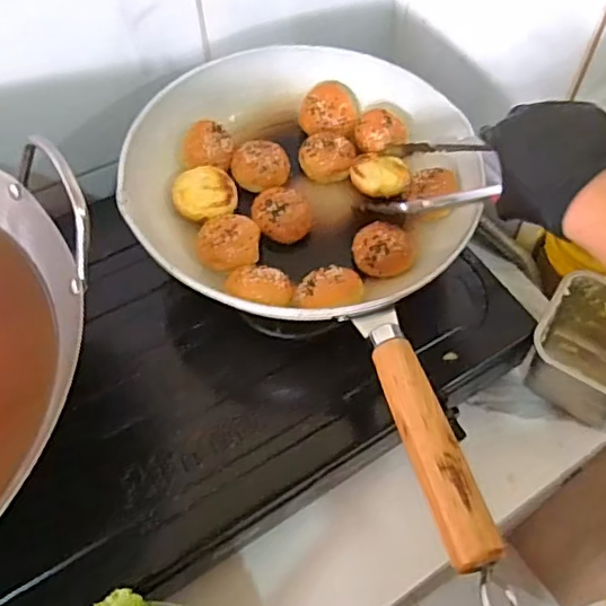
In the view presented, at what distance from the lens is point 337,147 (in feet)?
1.968

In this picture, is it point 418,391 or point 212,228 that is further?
point 212,228

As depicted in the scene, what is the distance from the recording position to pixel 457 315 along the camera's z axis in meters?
0.606

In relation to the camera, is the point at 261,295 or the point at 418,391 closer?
the point at 418,391

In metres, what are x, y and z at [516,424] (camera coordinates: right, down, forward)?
(0.212, 0.120, 0.612)

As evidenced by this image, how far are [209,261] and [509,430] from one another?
332 mm

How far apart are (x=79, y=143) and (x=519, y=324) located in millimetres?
468

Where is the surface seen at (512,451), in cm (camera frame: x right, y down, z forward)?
(20.5, 14.4, 60.3)

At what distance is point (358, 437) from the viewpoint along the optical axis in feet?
1.804

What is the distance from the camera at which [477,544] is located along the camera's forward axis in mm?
350

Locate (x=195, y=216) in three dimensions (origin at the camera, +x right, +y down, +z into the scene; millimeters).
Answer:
(-93, -78, 566)

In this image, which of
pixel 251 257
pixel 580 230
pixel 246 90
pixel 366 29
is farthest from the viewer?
pixel 366 29

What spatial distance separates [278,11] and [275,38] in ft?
0.092

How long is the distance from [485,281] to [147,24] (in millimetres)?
400

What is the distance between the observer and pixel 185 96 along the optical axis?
59.5 cm

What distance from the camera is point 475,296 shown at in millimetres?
602

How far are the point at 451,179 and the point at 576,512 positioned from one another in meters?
0.725

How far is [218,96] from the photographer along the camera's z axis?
613 mm

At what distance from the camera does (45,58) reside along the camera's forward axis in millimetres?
577

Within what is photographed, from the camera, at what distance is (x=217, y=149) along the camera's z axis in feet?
1.963

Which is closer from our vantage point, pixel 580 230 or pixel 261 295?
pixel 580 230

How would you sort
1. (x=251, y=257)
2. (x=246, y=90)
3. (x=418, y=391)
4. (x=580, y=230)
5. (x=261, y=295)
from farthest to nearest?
(x=246, y=90)
(x=251, y=257)
(x=261, y=295)
(x=418, y=391)
(x=580, y=230)

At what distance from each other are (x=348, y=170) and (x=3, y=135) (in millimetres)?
319
